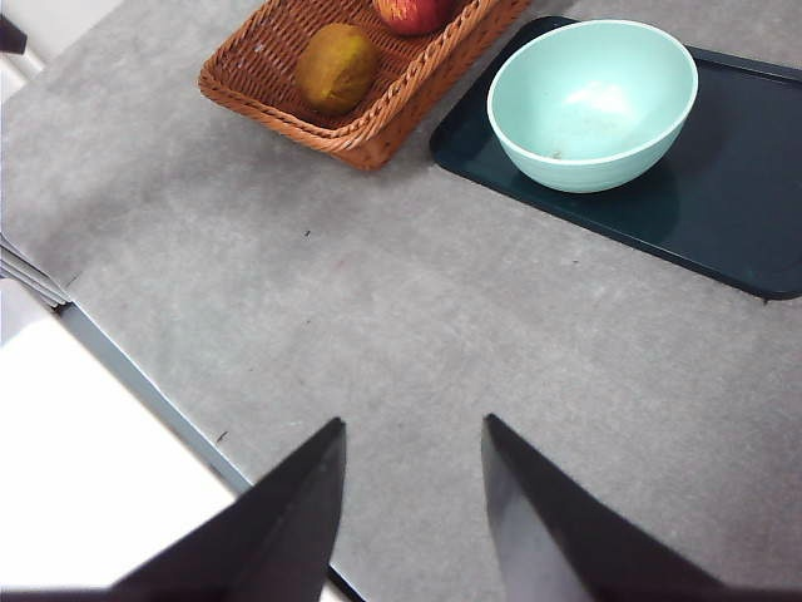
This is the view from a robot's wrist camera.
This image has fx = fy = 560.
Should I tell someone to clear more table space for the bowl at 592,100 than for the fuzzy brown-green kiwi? yes
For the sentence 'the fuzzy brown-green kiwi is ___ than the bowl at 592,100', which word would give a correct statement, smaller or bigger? smaller
